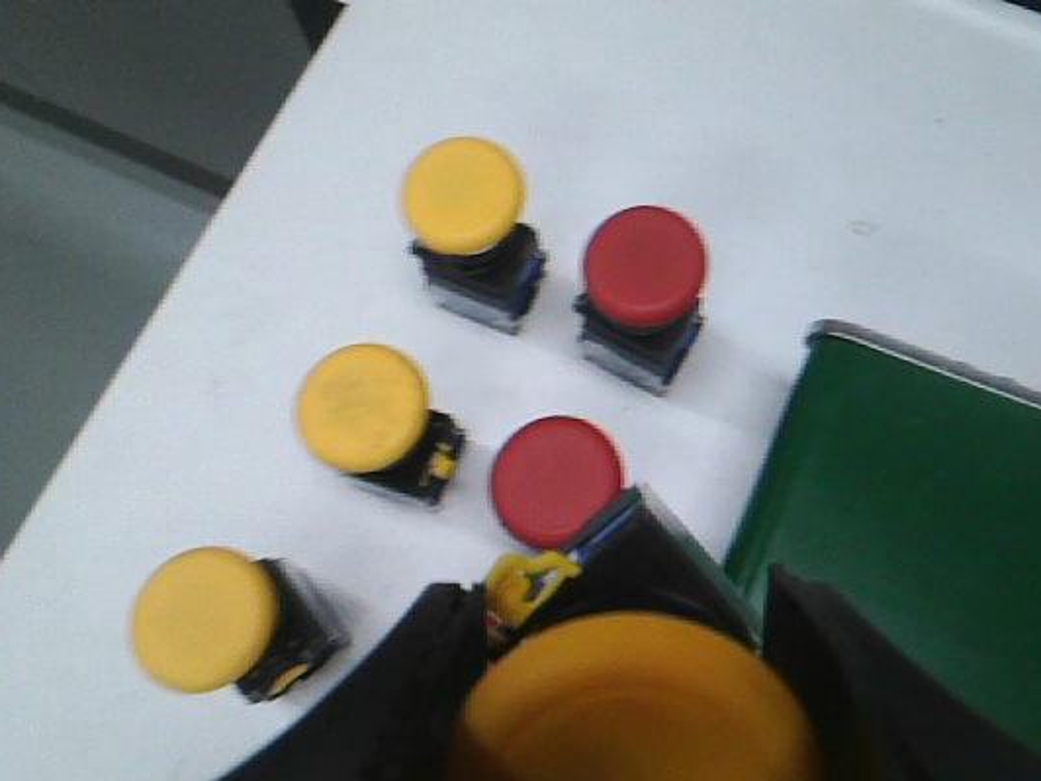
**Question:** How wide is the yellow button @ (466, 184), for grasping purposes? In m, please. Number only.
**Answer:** 0.036

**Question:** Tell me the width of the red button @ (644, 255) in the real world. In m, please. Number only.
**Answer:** 0.036

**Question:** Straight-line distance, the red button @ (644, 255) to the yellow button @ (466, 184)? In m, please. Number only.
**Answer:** 0.059

